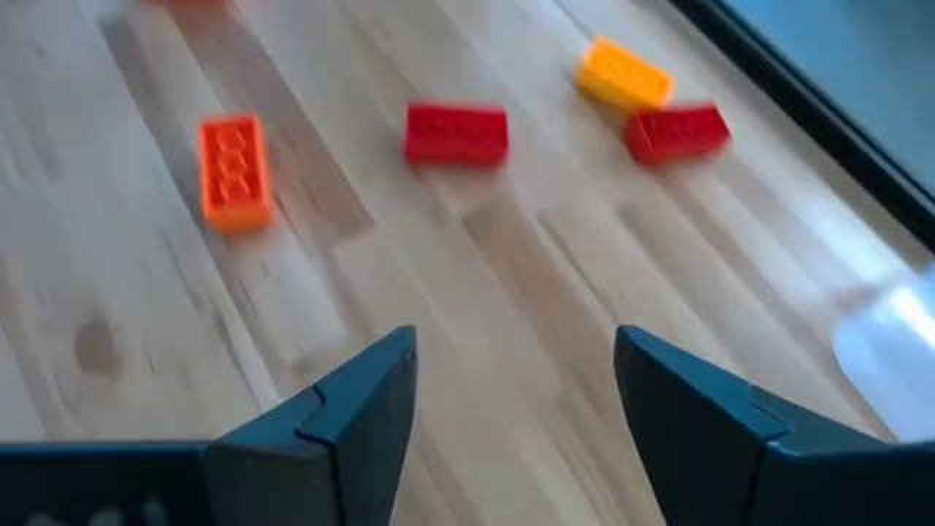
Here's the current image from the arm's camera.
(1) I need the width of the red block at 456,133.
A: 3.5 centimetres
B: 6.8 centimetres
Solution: A
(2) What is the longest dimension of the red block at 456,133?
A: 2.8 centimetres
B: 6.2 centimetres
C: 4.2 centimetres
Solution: B
